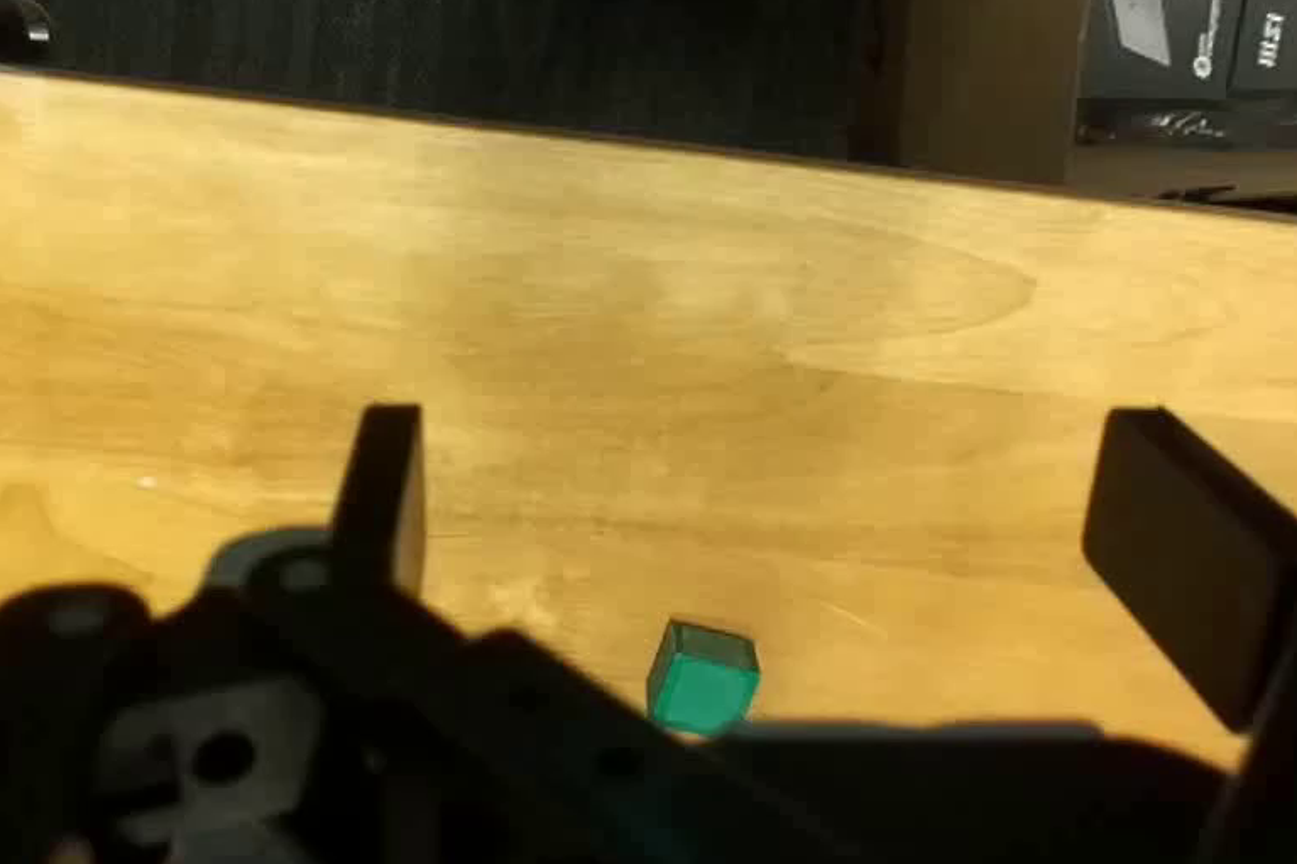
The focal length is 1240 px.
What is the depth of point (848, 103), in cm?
117.4
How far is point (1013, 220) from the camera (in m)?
0.436
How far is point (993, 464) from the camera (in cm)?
46.6
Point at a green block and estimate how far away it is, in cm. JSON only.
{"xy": [704, 690], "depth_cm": 47.3}
